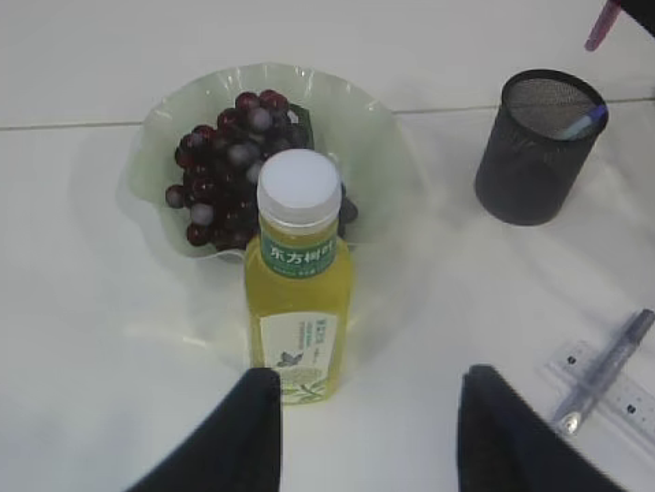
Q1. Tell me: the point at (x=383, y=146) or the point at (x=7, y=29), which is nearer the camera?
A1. The point at (x=383, y=146)

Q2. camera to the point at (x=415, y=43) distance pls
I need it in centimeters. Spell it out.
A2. Seventy-one centimetres

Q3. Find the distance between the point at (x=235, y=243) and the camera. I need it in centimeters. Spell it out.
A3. Fifty-one centimetres

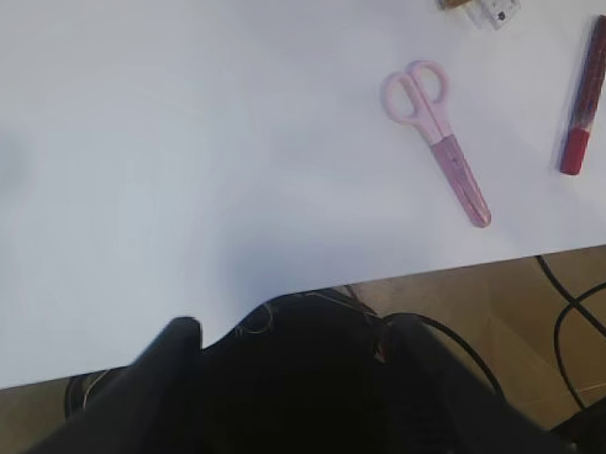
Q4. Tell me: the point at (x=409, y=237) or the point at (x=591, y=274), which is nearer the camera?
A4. The point at (x=409, y=237)

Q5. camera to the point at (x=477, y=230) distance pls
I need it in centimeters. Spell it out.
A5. Forty-three centimetres

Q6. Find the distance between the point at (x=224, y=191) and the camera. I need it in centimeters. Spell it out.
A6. Thirty-six centimetres

